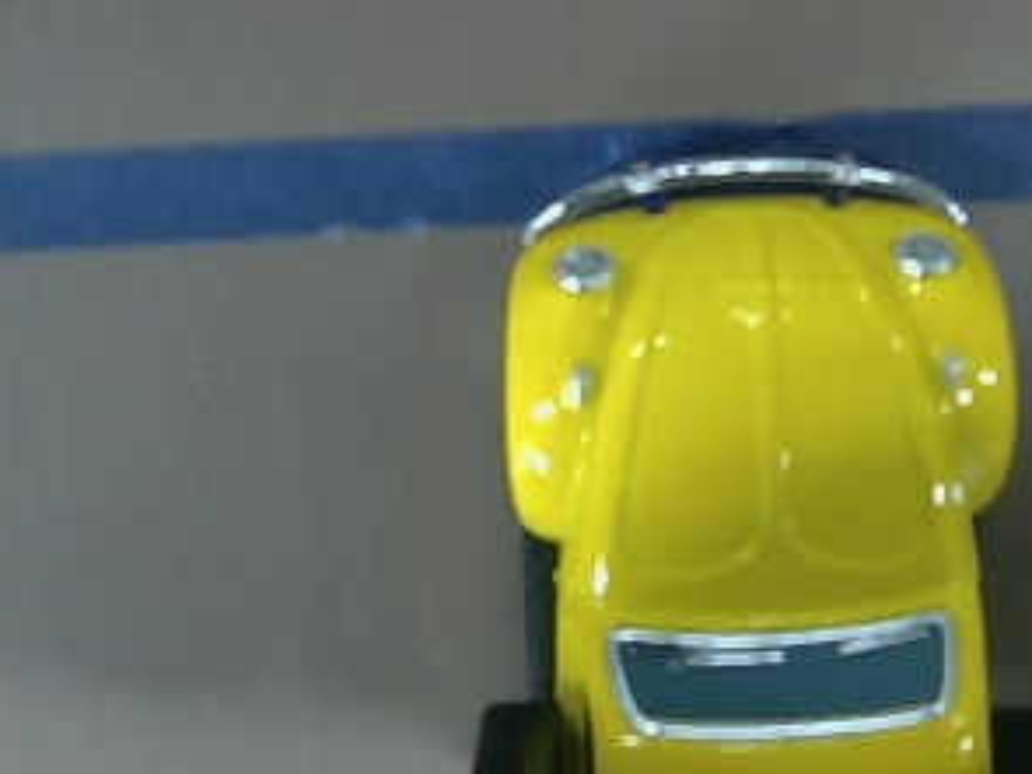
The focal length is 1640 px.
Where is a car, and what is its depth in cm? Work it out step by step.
Location: (757, 348)
Edge pixels: (554, 605), (977, 605)
Size in the image = 977 - 554 = 423 px
True size ~ 3.6 cm
Distance from the camera = focal length * true size / size in the image = 1640 * 3.6 / 423 = 14.0 cm
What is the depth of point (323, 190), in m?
0.168
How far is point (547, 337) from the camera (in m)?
0.148
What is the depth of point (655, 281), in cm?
14.4
